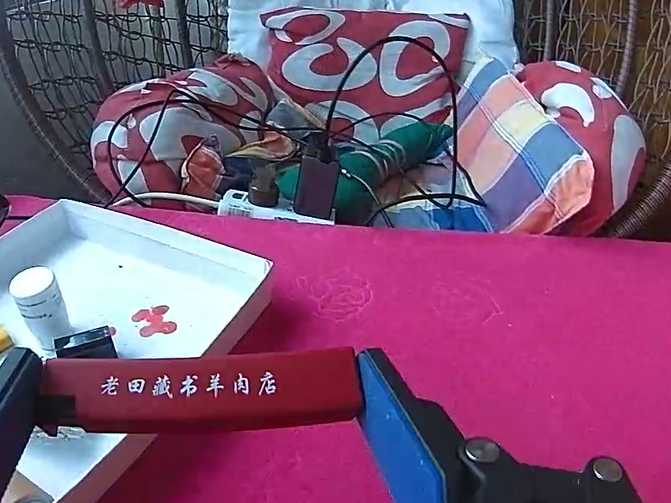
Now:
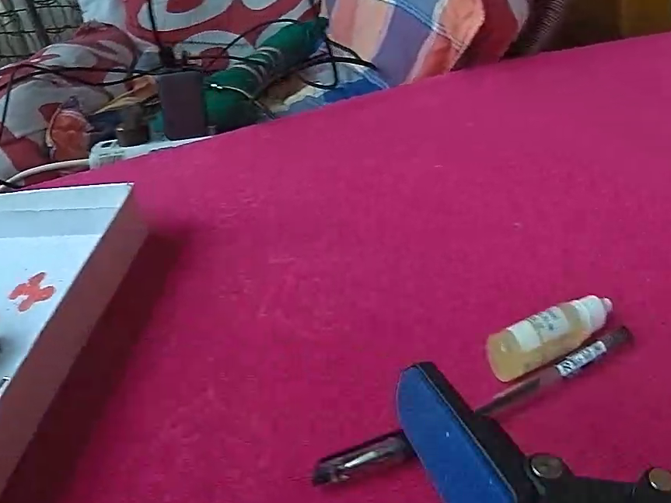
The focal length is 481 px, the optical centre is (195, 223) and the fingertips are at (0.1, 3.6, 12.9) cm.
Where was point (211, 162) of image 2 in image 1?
[330, 252]
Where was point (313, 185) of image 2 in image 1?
[412, 307]
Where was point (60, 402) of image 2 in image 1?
[171, 433]
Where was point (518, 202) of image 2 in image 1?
[565, 376]
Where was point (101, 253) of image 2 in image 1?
[236, 322]
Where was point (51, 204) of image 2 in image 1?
[186, 246]
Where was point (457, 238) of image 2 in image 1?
[510, 393]
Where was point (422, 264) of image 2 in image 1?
[478, 406]
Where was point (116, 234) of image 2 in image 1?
[249, 306]
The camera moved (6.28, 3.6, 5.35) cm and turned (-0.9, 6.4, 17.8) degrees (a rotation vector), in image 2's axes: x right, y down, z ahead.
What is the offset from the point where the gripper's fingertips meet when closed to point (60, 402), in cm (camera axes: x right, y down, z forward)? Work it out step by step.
Same point in image 1: (171, 433)
Lens distortion: too large to triangulate
Estimated depth ≈ 23.2 cm
Right of the camera ≈ -7.1 cm
Down from the camera ≈ 9.3 cm
From the fingertips = (right, down, depth) − fingertips = (-7.1, 9.3, 23.2) − (0.1, 3.6, 12.9) = (-7.2, 5.7, 10.3) cm
Is that point where the fingertips would close? no
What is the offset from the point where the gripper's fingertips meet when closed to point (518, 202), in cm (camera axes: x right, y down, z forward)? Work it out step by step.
Same point in image 1: (565, 376)
Lens distortion: too large to triangulate
Estimated depth ≈ 22.2 cm
Right of the camera ≈ 17.9 cm
Down from the camera ≈ -1.2 cm
From the fingertips = (right, down, depth) − fingertips = (17.9, -1.2, 22.2) − (0.1, 3.6, 12.9) = (17.8, -4.8, 9.3) cm
Is that point where the fingertips would close? no
